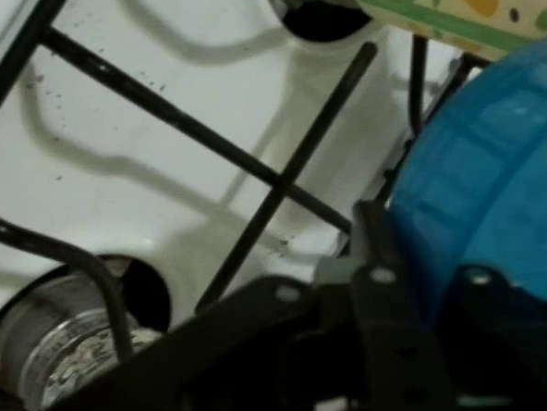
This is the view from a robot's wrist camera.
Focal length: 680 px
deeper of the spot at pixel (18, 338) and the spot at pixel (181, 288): spot at pixel (181, 288)
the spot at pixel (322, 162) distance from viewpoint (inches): 14.3
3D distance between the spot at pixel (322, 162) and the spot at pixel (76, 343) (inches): 6.1
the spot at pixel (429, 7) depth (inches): 9.9
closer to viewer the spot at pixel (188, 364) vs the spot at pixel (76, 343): spot at pixel (188, 364)
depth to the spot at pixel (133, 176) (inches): 11.5
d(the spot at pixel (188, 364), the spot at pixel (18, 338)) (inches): 8.7
